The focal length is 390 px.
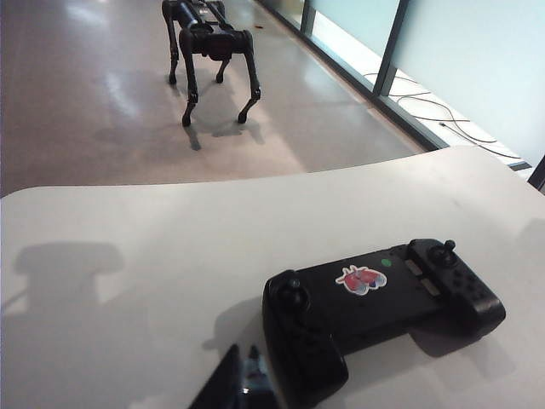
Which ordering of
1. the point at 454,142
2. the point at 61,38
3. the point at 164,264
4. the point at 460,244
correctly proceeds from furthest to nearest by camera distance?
the point at 61,38, the point at 454,142, the point at 460,244, the point at 164,264

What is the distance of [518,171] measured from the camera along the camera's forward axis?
1761 mm

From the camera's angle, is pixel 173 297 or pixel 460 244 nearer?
pixel 173 297

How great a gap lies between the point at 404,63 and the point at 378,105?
0.282 meters

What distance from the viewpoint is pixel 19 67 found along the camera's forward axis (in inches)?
85.29

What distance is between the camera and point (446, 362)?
355 mm

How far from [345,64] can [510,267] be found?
2.447 m

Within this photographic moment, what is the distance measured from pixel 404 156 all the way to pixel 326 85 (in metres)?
0.831

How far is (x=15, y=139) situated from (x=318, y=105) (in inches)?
60.13

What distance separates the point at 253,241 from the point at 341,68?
2455mm

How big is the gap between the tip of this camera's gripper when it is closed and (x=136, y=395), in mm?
248

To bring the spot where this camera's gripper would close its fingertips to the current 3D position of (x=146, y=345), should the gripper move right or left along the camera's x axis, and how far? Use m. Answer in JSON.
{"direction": "left", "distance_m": 0.103}

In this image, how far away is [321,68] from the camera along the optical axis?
8.956 ft

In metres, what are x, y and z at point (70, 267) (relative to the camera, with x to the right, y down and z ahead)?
(-0.201, 0.059, 0.373)

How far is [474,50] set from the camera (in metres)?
1.726

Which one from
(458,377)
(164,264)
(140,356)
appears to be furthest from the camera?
(164,264)

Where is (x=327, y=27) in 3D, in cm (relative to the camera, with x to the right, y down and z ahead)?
(35.2, -131.7, 287.3)

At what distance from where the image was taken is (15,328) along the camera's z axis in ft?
1.051

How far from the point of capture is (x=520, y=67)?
5.068ft

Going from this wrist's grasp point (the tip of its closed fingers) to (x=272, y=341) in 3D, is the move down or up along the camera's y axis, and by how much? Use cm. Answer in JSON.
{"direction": "down", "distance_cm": 7.7}

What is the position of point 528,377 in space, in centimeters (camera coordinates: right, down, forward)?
(22.7, 15.8, 35.3)

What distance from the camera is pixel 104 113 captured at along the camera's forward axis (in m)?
1.915

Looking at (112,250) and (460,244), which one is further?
(460,244)

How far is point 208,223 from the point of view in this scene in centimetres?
44.3

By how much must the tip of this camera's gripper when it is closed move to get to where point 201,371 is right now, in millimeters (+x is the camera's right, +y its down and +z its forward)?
(-55, 98, 222)

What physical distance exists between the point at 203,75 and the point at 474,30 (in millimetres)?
1498
